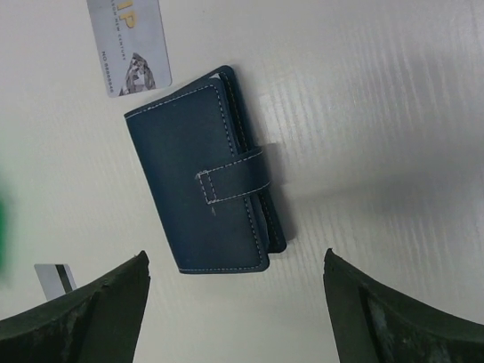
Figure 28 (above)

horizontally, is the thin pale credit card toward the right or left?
left
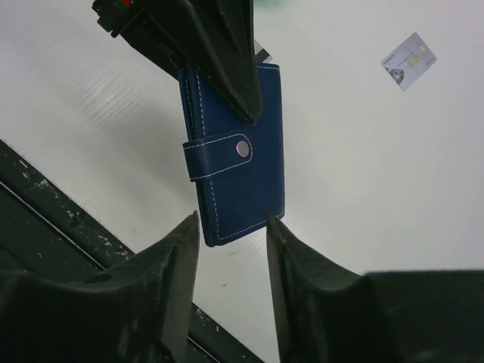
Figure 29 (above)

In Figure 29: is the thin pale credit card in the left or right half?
right
